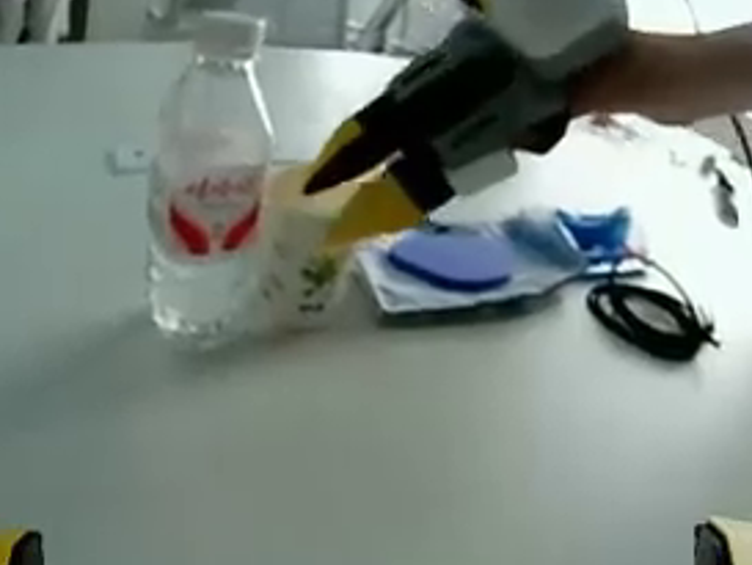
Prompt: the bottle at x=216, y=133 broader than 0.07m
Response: nope

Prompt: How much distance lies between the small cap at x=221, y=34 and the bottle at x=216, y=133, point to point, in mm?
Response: approx 45mm

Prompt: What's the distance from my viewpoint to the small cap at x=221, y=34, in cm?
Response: Roughly 23cm from the viewpoint.

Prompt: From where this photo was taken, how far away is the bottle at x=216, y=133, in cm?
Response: Roughly 25cm.

